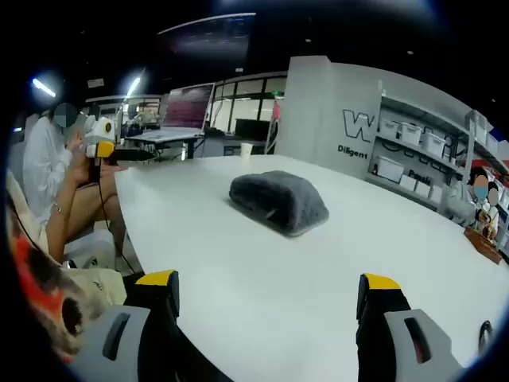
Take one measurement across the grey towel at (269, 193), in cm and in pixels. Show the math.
Real size ~ 21.0 cm
Edge pixels: (238, 177), (323, 221)
Size in pixels = sqrt((323 - 238)**2 + (221 - 177)**2) = 96 px
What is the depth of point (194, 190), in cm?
42.1
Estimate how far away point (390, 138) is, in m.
1.528
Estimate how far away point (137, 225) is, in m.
0.237
